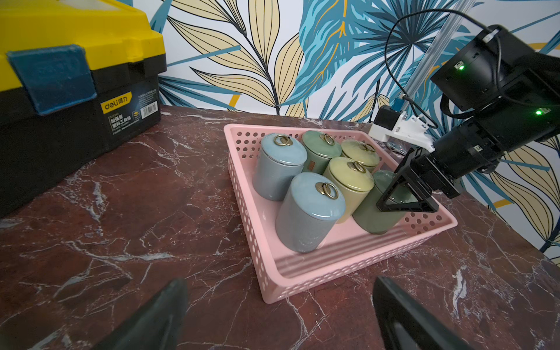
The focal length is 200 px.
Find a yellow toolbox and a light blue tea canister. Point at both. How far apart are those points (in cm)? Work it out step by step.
Yellow toolbox: at (82, 51), depth ≈ 22.5 cm
Light blue tea canister: at (283, 155), depth ≈ 30.3 cm
Difference in the image plane ≈ 25.5 cm
Depth difference = 30.3 - 22.5 = 7.8 cm
Total distance = √(difference in the image plane² + depth difference²) = √(25.5² + 7.8²) = 26.7 cm
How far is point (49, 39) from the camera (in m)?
0.203
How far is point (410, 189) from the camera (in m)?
0.282
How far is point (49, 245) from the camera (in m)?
0.218
